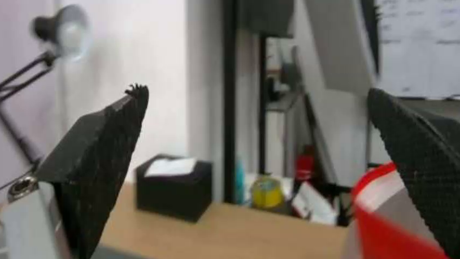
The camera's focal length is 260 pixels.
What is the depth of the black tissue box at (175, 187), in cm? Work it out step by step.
Physical span ≈ 21.7 cm
Edges: (136, 180), (211, 194)
Span in pixels = √((211 − 136)² + (194 − 180)²) = 76 px
Depth = focal length × physical span ÷ span in pixels = 260 × 21.7 ÷ 76 = 74.2 cm
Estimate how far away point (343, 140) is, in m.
2.991
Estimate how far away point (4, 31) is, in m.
0.997
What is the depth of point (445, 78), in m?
2.419
